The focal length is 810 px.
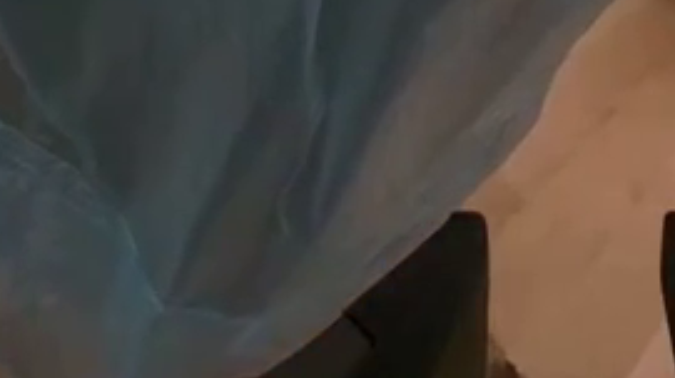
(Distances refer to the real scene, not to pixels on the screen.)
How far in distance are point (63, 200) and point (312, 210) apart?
54 millimetres

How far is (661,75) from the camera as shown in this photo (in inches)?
19.50

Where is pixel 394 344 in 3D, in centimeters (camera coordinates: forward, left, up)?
(7.1, -0.5, -1.3)

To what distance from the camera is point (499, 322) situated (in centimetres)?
35.1

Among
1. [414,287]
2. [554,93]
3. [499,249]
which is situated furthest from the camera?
[554,93]

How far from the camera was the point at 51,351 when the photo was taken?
0.600 feet

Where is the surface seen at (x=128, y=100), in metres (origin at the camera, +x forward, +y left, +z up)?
(0.154, 0.036, 0.016)

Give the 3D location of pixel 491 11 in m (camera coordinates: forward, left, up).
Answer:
(0.137, -0.027, 0.031)

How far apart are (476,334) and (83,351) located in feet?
0.365

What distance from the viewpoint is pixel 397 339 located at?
72 millimetres

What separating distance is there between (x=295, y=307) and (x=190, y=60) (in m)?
0.058

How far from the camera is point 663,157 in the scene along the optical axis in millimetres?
445

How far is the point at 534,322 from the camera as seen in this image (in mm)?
355

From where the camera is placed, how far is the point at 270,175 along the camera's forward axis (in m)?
0.146

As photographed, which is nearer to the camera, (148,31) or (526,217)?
(148,31)

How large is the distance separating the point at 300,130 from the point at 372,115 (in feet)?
0.041

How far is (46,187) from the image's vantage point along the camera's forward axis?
173 mm

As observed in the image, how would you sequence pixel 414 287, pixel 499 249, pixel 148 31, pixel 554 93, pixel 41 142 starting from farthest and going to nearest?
pixel 554 93 > pixel 499 249 > pixel 41 142 > pixel 148 31 > pixel 414 287

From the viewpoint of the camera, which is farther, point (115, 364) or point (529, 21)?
point (115, 364)

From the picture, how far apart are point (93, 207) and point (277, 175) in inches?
1.79

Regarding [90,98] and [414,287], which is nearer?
[414,287]

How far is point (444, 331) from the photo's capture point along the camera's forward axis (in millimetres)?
73
